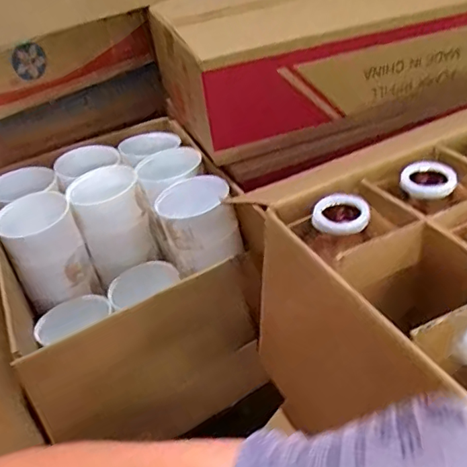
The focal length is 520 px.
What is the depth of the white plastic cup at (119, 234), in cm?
108.7
